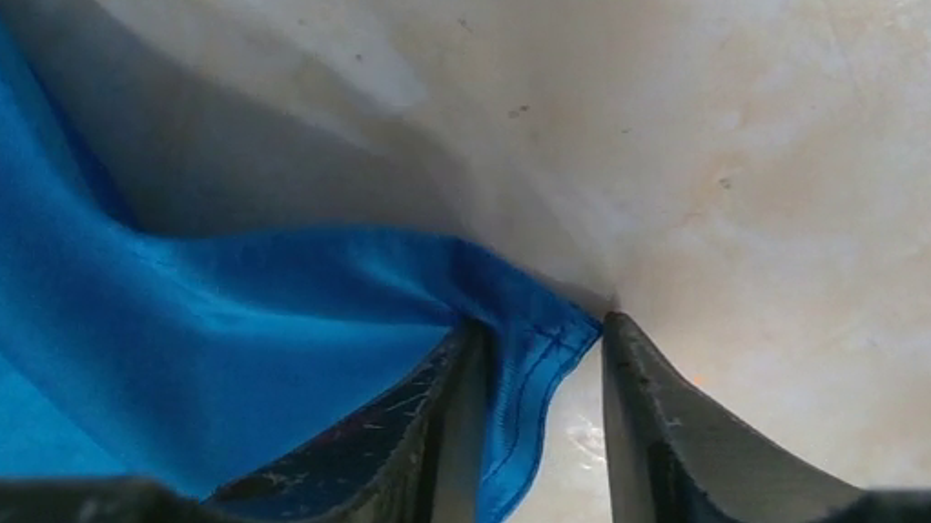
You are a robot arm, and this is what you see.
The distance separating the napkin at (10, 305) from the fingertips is 0.10 metres.
